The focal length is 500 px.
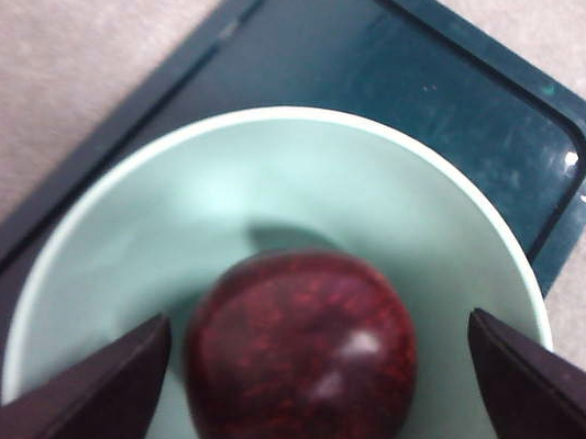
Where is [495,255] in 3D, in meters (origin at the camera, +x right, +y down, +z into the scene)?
(0.052, 0.009, 0.127)

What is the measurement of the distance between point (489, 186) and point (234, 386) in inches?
5.02

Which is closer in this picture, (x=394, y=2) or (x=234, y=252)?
(x=234, y=252)

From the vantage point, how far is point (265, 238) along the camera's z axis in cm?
17.1

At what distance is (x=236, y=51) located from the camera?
0.650ft

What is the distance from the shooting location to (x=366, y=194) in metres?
0.153

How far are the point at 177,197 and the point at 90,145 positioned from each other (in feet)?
0.204

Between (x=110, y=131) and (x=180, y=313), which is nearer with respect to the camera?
(x=180, y=313)

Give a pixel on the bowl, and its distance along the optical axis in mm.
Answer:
(128, 239), 136 mm

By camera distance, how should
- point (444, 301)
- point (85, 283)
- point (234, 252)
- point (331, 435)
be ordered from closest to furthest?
1. point (331, 435)
2. point (85, 283)
3. point (444, 301)
4. point (234, 252)

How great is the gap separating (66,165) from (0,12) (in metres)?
0.073

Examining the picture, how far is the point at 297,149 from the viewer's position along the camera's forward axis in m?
0.144

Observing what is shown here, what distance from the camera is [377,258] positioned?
0.548 feet

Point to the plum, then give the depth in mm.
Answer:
[303,363], 105 mm

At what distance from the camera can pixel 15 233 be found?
0.174 m

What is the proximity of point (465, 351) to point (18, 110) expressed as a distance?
0.176 metres

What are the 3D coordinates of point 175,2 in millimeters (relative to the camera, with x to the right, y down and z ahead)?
(-48, -89, 205)

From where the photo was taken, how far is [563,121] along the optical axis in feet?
0.633

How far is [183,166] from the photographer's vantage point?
5.34 inches
